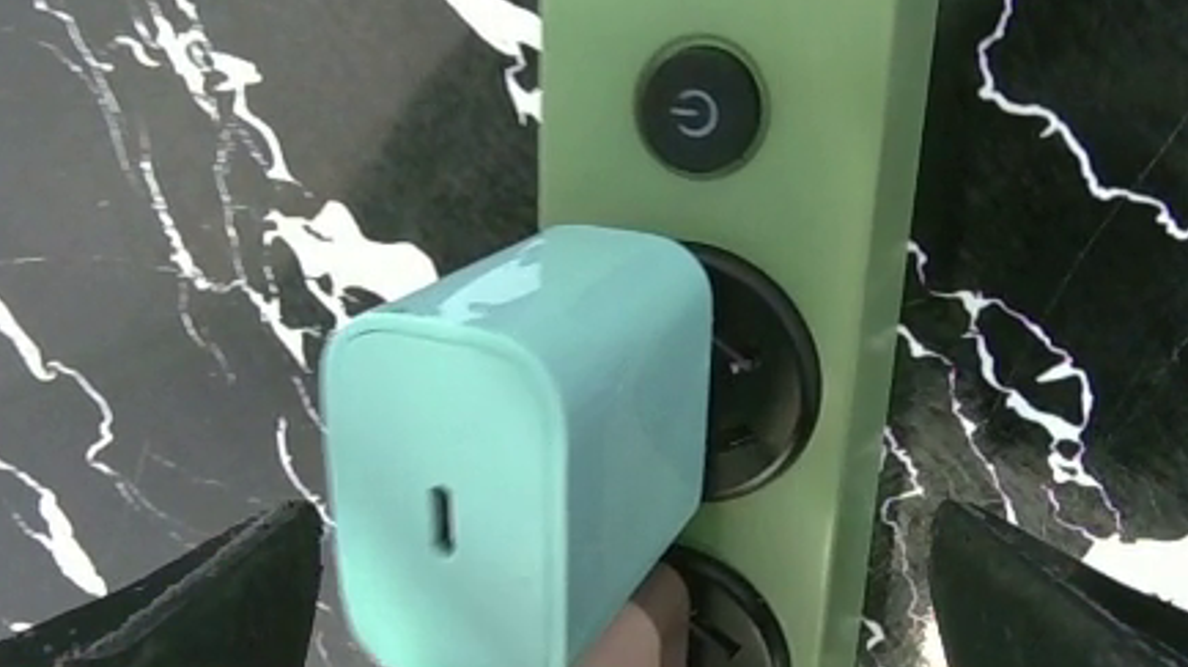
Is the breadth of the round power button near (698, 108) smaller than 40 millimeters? yes
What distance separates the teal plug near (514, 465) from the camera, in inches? 4 inches.
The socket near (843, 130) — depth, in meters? I'd estimate 0.13 meters.
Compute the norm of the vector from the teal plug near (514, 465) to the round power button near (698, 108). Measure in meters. Roughly 0.05 meters in a straight line.
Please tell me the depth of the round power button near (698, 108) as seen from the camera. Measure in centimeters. Approximately 13 centimeters.
